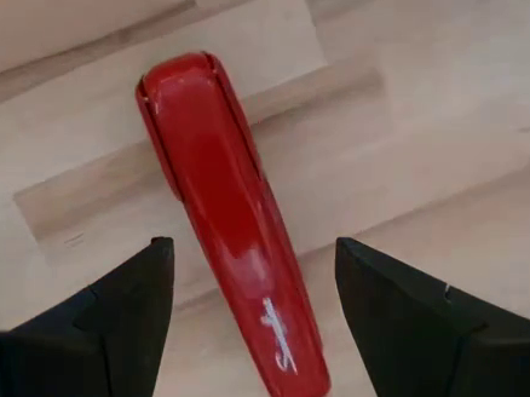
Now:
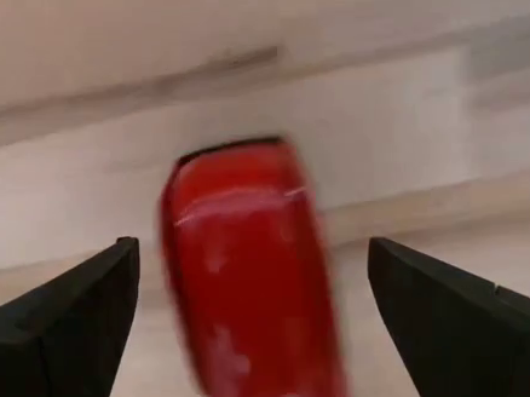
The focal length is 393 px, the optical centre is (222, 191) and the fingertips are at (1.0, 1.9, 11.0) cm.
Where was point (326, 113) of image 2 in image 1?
[226, 36]
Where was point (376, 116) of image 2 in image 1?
[258, 34]
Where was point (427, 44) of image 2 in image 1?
out of view
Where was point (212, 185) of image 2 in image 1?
[168, 74]
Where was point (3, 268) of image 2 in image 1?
[25, 187]
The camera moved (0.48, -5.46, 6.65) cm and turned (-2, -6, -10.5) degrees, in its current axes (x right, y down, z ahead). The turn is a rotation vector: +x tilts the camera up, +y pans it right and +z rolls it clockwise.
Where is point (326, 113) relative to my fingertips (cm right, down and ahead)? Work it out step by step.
In image 1: (226, 36)
Lens distortion: small
Without the rotation = (226, 36) rotated by (2, 6, 10.5) degrees = (298, 26)
Parallax in y = 26 − 113 = -87 px
Pixels from centre = 26 − 191 = -165 px
Depth = (focal length × move down − pixels from centre × move ahead) ÷ parallax = (393 × (-5.46) − (-165) × 6.65) ÷ (-87) = (-2145.78 − (-1097.25)) ÷ (-87) = -1048.53 ÷ (-87) = 12.1 cm
Right of the camera = (x − centre x) × depth ÷ focal length = (326 − 222) × 12.1 ÷ 393 = 3.2 cm
Down from the camera = (y − centre y) × depth ÷ focal length = (113 − 191) × 12.1 ÷ 393 = -2.4 cm
From the fingertips = (right, down, depth) − fingertips = (3.2, -2.4, 12.1) − (1.0, 1.9, 11.0) = (2.2, -4.3, 1.1) cm
Between the fingers? no
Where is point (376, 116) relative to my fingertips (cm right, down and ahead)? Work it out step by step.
In image 1: (258, 34)
Lens distortion: small
Without the rotation = (258, 34) rotated by (2, 6, 10.5) degrees = (331, 28)
Parallax in y = 28 − 116 = -88 px
Pixels from centre = 28 − 191 = -163 px
Depth = (focal length × move down − pixels from centre × move ahead) ÷ parallax = (393 × (-5.46) − (-163) × 6.65) ÷ (-88) = (-2145.78 − (-1083.95)) ÷ (-88) = -1061.83 ÷ (-88) = 12.1 cm
Right of the camera = (x − centre x) × depth ÷ focal length = (376 − 222) × 12.1 ÷ 393 = 4.7 cm
Down from the camera = (y − centre y) × depth ÷ focal length = (116 − 191) × 12.1 ÷ 393 = -2.3 cm
From the fingertips = (right, down, depth) − fingertips = (4.7, -2.3, 12.1) − (1.0, 1.9, 11.0) = (3.7, -4.2, 1.1) cm
Between the fingers? no
